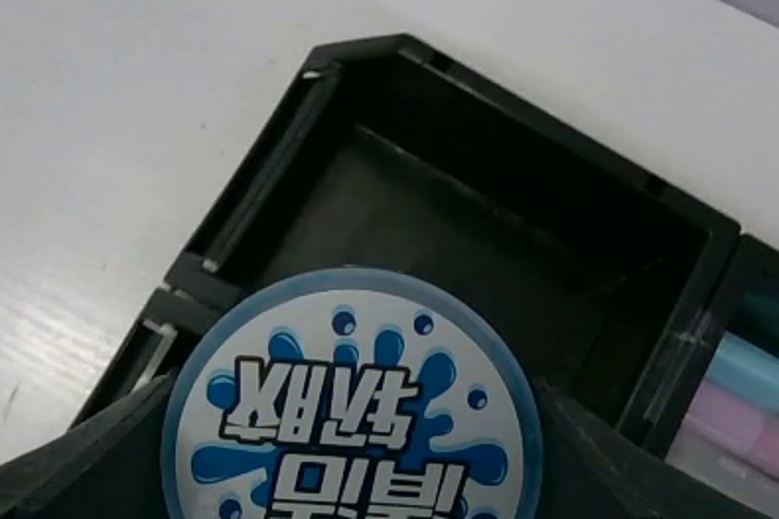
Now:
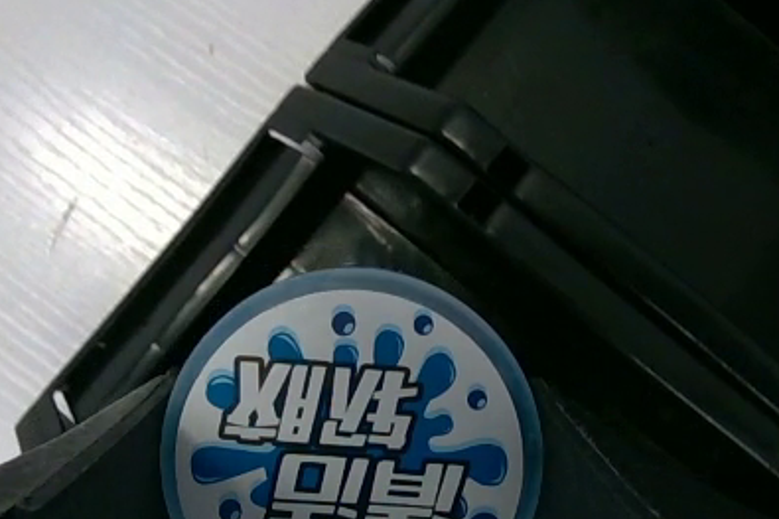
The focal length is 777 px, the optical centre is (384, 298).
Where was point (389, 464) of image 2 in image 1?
moved
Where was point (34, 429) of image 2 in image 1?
out of view
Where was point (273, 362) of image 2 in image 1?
moved
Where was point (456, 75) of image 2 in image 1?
[278, 258]
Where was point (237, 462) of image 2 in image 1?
moved
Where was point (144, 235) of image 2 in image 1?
[69, 403]
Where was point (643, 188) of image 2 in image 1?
hidden
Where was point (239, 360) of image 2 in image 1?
moved
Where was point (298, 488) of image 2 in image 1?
moved
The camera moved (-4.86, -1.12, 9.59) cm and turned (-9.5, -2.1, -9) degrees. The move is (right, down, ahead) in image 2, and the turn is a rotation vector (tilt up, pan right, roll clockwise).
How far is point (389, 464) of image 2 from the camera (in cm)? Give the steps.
Same point in image 1: it moved, so can't triangulate
Depth by eye ~ 12.7 cm
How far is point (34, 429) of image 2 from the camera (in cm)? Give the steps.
Same point in image 1: out of view, so can't triangulate
Depth by eye ~ 19.4 cm
